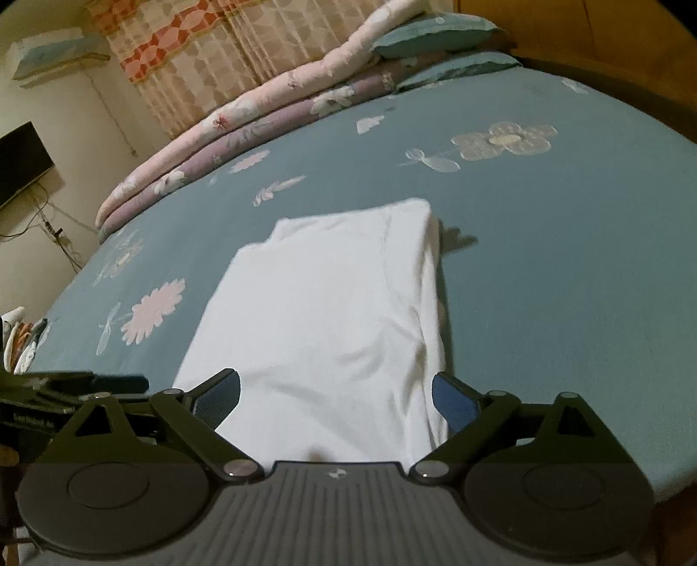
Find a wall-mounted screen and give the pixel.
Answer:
(21,162)

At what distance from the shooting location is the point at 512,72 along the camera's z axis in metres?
0.659

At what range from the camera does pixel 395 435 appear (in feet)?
0.519

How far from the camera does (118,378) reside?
0.790ft

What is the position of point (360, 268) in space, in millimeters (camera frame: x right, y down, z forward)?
(19, -25, 263)

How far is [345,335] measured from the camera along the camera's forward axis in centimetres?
21.8

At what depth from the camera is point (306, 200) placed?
0.473m

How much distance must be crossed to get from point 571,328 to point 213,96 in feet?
9.310

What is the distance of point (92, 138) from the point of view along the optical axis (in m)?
1.790

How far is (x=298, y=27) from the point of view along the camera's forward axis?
5.696 ft

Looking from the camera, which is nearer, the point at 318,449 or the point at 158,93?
the point at 318,449

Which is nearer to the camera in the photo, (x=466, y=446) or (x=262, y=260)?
(x=466, y=446)

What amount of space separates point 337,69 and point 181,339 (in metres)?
0.968

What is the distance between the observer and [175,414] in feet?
0.253

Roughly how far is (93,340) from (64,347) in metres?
0.203

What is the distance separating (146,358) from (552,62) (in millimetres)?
1038

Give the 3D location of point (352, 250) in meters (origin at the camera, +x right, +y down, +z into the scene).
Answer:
(0.013, -0.043, 0.289)

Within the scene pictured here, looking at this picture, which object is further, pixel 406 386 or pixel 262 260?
pixel 262 260
